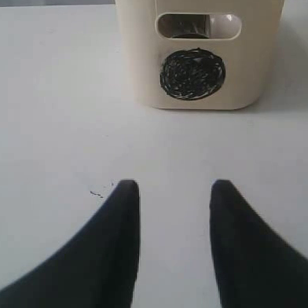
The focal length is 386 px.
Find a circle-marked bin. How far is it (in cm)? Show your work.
Location: (195, 82)
Edge pixels: (118, 21), (278, 21)
Size in pixels = 278 - 118 = 160 px
Real size ≈ 14.8 cm
Depth = focal length * real size / size in pixels = 386 * 14.8 / 160 = 35.7 cm
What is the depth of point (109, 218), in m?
0.09
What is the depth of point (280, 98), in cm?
44.7
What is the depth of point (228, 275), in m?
0.09
